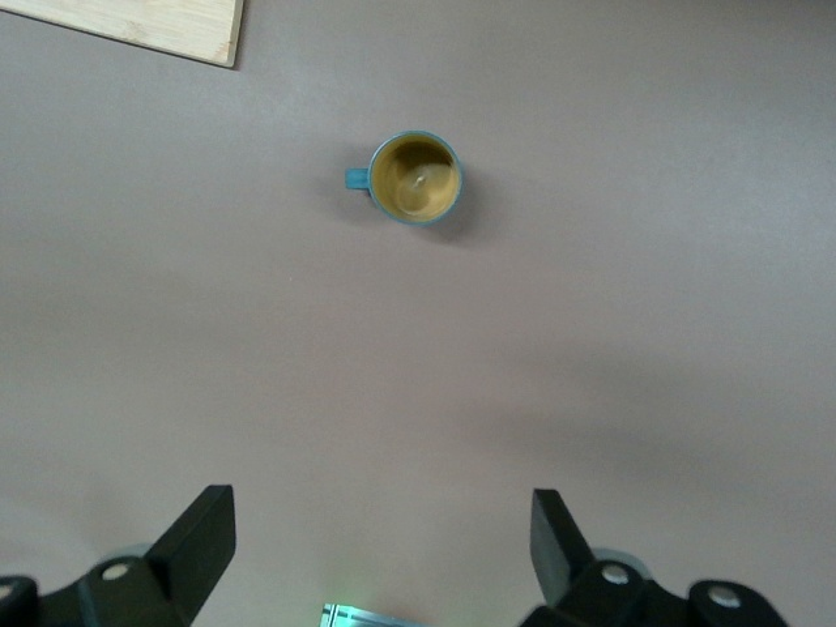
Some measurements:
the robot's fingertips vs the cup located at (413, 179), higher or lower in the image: lower
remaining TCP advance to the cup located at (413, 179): 39.4 cm
